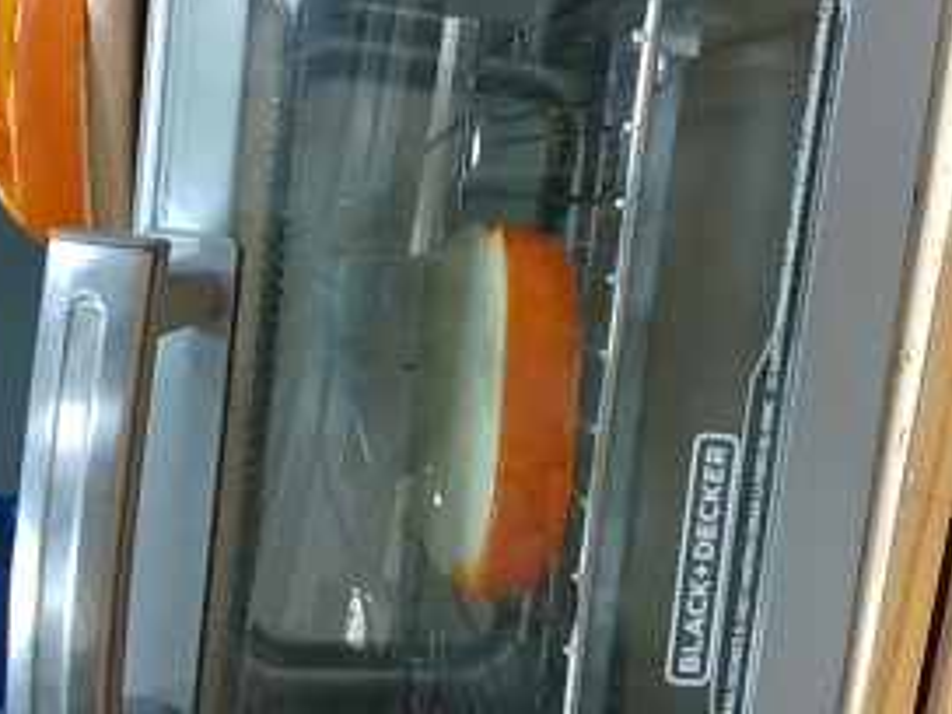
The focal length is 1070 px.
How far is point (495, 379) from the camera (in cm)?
26.1
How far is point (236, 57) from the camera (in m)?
0.24
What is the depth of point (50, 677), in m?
0.21
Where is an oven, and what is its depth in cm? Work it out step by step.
Location: (768, 225)
Edge pixels: (48, 287), (898, 297)
Size in the image = sqrt((898 - 48)**2 + (297 - 287)**2) = 850 px
True size ~ 18.6 cm
Distance = focal length * true size / size in the image = 1070 * 18.6 / 850 = 23.4 cm
